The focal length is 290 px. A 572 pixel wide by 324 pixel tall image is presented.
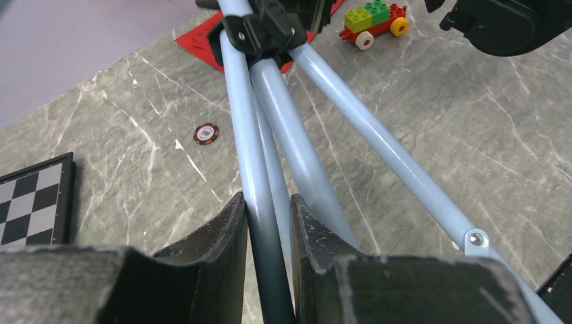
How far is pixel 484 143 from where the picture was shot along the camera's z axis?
14.14 inches

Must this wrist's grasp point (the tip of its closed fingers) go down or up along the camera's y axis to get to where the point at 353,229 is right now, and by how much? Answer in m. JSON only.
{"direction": "down", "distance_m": 0.057}

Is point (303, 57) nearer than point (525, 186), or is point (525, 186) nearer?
point (303, 57)

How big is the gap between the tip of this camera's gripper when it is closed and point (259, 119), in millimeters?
57

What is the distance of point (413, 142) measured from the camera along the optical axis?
1.237ft

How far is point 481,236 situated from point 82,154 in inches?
20.96

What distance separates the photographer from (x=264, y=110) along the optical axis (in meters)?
0.182

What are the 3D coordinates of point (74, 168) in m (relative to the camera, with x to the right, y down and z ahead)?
(-0.322, 0.007, 0.440)

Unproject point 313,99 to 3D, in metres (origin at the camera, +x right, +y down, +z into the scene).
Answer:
(0.044, -0.098, 0.443)

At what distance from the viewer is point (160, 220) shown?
0.380m

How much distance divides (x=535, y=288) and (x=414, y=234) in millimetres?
114

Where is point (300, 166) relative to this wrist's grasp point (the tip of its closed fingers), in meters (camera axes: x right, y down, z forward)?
(0.015, -0.016, 0.015)

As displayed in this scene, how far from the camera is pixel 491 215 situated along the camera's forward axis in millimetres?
315

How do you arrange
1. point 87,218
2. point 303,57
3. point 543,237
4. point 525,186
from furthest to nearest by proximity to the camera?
point 87,218 > point 525,186 > point 543,237 > point 303,57

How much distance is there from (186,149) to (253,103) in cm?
30.2

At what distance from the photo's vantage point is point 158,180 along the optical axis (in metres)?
0.413

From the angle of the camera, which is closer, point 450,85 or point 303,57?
point 303,57

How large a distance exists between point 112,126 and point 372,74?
1.416 ft

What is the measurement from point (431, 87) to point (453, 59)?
0.070m

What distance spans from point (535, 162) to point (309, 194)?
33.2 centimetres

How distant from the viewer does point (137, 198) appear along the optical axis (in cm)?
40.3

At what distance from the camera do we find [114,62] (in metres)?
0.579

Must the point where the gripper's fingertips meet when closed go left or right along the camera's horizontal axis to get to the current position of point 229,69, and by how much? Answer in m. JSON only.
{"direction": "left", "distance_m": 0.026}

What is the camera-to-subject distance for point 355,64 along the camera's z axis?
467mm

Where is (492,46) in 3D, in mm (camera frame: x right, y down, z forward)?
(152, -86, 212)

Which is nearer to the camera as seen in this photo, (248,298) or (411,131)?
(248,298)

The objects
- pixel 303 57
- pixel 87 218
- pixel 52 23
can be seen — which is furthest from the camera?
pixel 52 23
